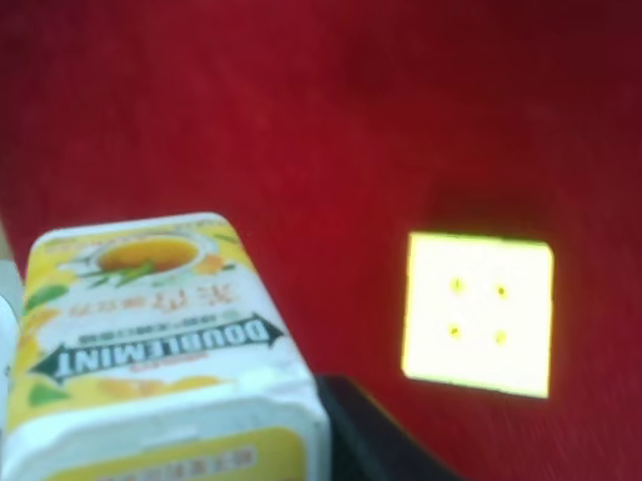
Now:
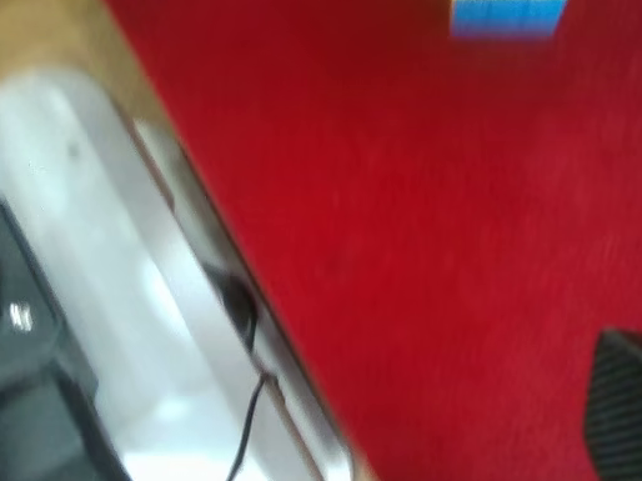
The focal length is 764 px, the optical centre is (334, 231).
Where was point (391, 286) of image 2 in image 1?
out of view
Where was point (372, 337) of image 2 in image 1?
out of view
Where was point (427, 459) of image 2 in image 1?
out of view
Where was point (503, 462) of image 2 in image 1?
out of view
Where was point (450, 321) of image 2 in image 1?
out of view
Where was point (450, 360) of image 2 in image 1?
out of view
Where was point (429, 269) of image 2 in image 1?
out of view
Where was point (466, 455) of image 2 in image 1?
out of view
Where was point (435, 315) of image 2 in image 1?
out of view
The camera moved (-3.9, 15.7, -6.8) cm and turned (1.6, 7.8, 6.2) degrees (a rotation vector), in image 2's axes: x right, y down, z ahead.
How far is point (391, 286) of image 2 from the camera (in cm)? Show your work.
Match in image 1: out of view, so can't triangulate
Depth by eye ≈ 41.6 cm
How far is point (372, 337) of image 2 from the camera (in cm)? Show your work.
Match in image 1: out of view, so can't triangulate
Depth by eye ≈ 41.3 cm
